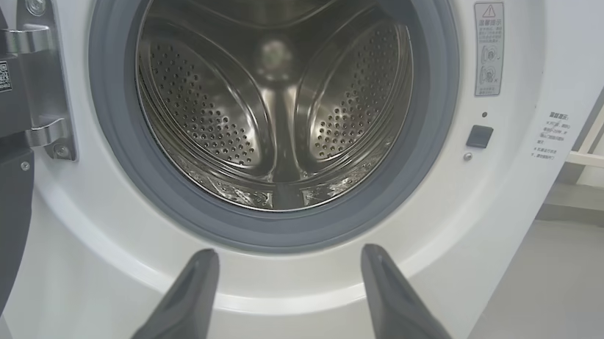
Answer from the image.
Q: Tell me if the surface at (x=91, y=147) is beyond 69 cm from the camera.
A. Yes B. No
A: B
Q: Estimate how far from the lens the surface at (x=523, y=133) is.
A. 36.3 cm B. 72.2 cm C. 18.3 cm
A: A
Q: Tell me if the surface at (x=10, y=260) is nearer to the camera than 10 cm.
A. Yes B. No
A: B
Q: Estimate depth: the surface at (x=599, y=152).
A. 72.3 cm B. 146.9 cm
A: B
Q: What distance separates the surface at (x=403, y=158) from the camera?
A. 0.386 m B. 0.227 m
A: A
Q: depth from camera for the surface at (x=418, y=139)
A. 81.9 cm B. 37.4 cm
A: B
